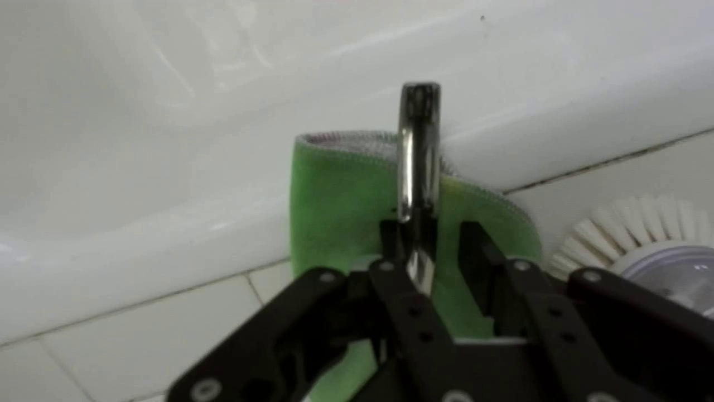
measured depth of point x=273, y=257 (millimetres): 177
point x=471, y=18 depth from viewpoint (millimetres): 162
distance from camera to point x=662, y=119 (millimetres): 158
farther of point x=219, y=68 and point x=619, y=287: point x=219, y=68
